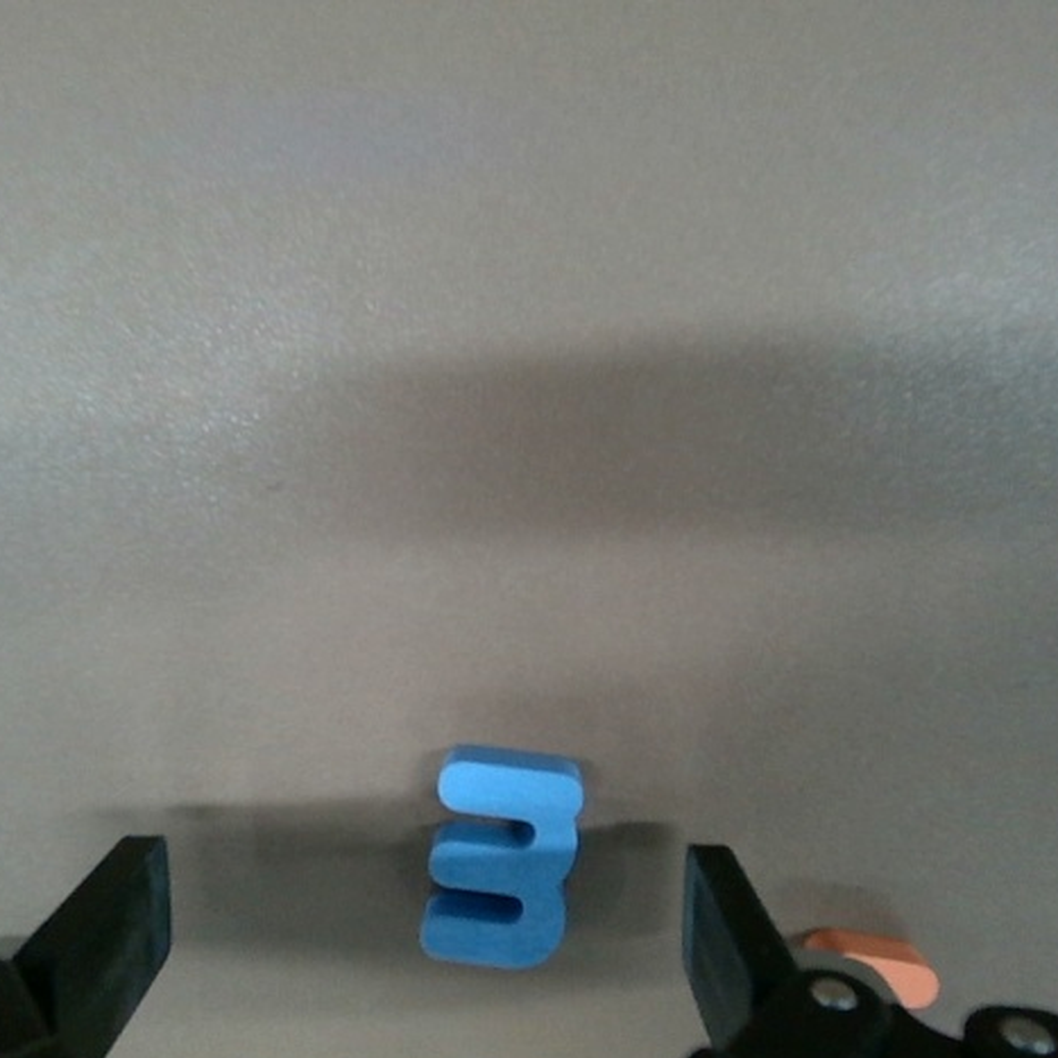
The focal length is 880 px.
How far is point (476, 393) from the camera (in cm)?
14.2
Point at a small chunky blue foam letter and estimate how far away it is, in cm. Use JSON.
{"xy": [499, 907], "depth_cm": 15.4}
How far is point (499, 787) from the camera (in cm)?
14.6
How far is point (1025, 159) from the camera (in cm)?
13.4
